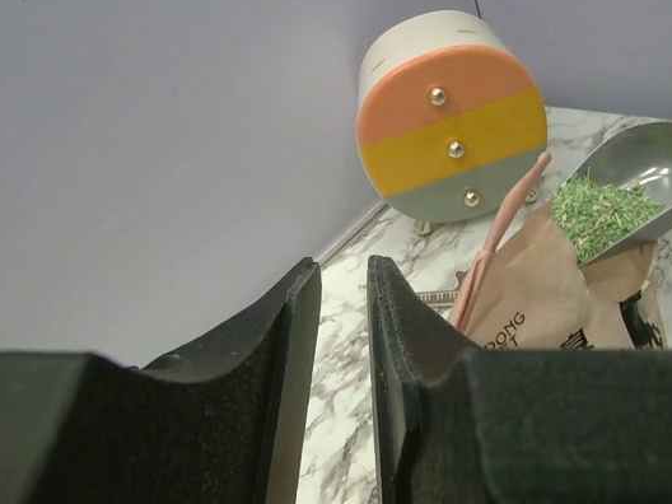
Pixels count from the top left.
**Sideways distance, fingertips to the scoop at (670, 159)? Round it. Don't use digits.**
right twenty-three centimetres

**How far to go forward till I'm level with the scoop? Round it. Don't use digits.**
seventeen centimetres

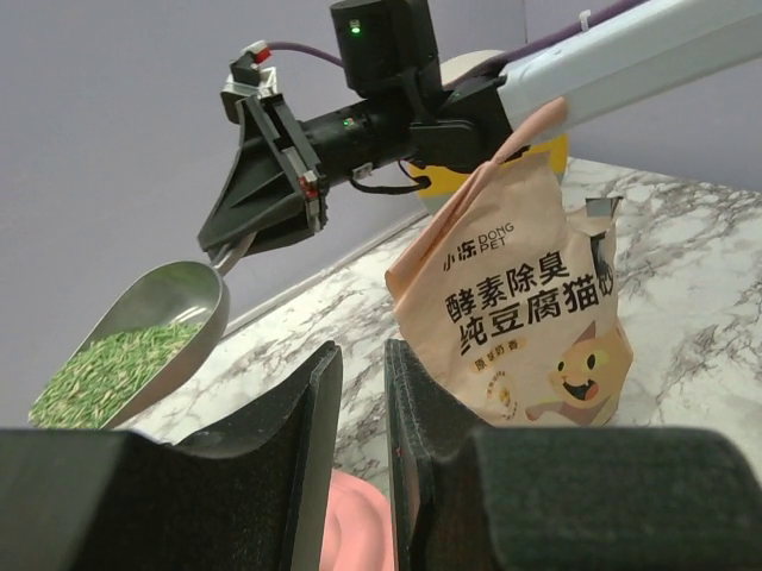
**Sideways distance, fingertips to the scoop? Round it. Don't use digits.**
left fourteen centimetres

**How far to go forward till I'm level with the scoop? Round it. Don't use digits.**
thirteen centimetres

